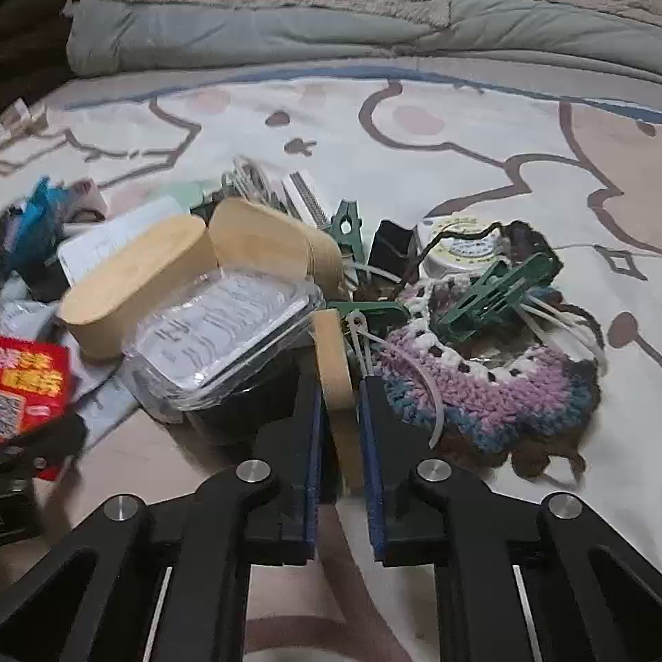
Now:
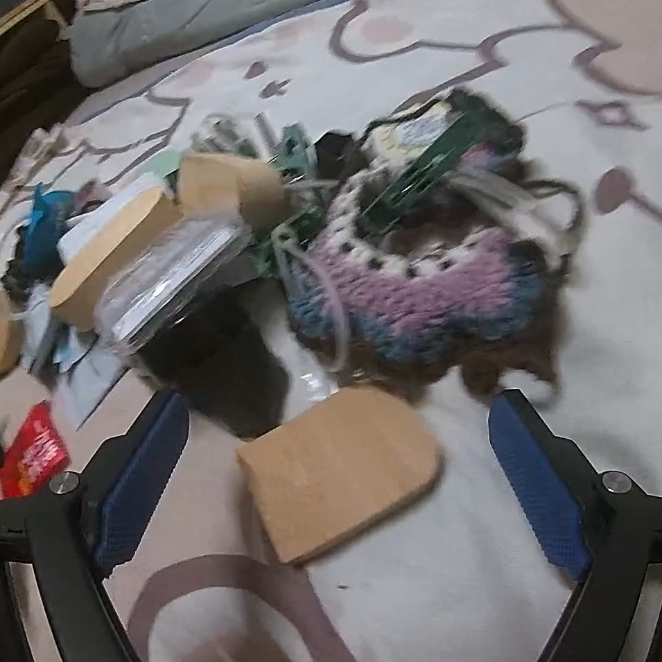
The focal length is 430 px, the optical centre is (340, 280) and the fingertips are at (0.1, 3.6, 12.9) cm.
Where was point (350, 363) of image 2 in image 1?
[436, 448]
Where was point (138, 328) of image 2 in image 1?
[212, 383]
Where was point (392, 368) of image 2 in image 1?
[478, 456]
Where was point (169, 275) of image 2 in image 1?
[239, 334]
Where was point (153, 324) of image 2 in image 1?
[229, 384]
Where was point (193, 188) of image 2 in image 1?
[235, 235]
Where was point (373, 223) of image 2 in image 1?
[454, 331]
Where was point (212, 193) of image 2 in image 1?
[266, 251]
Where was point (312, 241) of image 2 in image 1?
[392, 334]
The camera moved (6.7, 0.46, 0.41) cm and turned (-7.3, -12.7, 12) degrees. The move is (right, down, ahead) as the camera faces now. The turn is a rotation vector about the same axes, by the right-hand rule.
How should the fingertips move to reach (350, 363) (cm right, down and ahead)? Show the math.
Same point in image 1: (436, 448)
Lens distortion: noticeable, but triangulation still works here
Without the rotation = (436, 448) rotated by (7.3, 12.7, -12) degrees = (566, 365)
Shift in x = 566 − 350 = 216 px
Pixels from centre = 566 − 340 = 226 px
Depth = (focal length × move right − pixels from centre × move ahead) ÷ shift = (430 × 6.7 − 226 × 0.41) ÷ 216 = (2881 − 92.66) ÷ 216 = 2788.34 ÷ 216 = 12.9 cm
Right of the camera = (x − centre x) × depth ÷ focal length = (350 − 340) × 12.9 ÷ 430 = 0.3 cm
Down from the camera = (y − centre y) × depth ÷ focal length = (363 − 280) × 12.9 ÷ 430 = 2.5 cm
From the fingertips = (right, down, depth) − fingertips = (0.3, 2.5, 12.9) − (0.1, 3.6, 12.9) = (0.2, -1.1, 0.0) cm
Would closing now pinch that exact spot? maybe
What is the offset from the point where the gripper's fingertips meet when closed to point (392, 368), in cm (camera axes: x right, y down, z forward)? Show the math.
Same point in image 1: (478, 456)
Lens distortion: noticeable, but triangulation still works here
Without the rotation = (478, 456) rotated by (7.3, 12.7, -12) degrees = (616, 366)
Shift in x = 616 − 392 = 224 px
Pixels from centre = 616 − 340 = 276 px
Depth = (focal length × move right − pixels from centre × move ahead) ÷ shift = (430 × 6.7 − 276 × 0.41) ÷ 224 = (2881 − 113.16) ÷ 224 = 2767.84 ÷ 224 = 12.4 cm
Right of the camera = (x − centre x) × depth ÷ focal length = (392 − 340) × 12.4 ÷ 430 = 1.5 cm
Down from the camera = (y − centre y) × depth ÷ focal length = (368 − 280) × 12.4 ÷ 430 = 2.5 cm
From the fingertips = (right, down, depth) − fingertips = (1.5, 2.5, 12.4) − (0.1, 3.6, 12.9) = (1.4, -1.1, -0.5) cm
Would closing now pinch that exact spot? maybe
